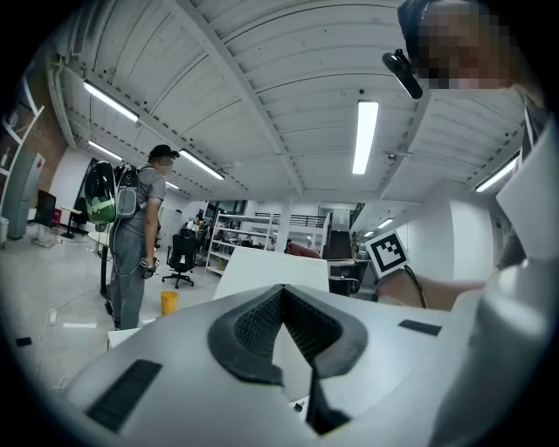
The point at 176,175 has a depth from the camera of 3.61 m.
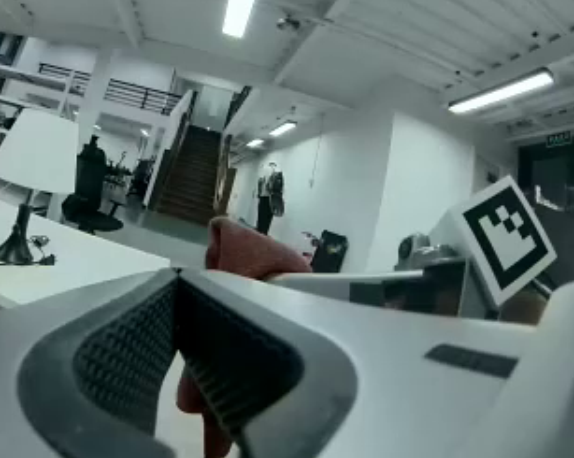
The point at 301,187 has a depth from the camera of 5.14 m.
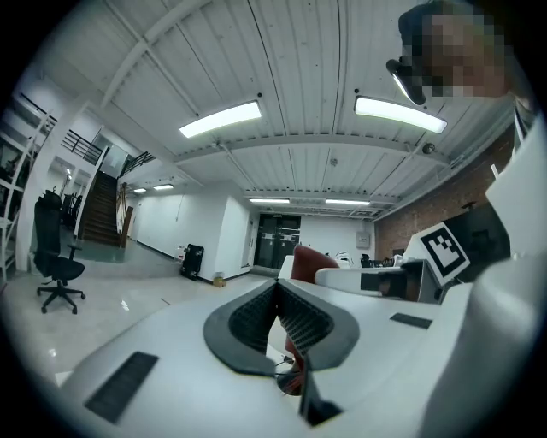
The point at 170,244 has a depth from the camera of 3.39 m.
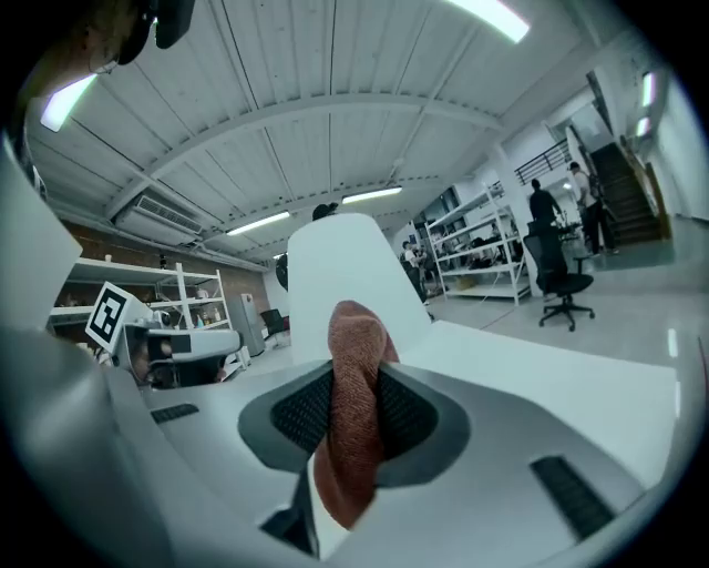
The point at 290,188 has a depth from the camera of 2.62 m.
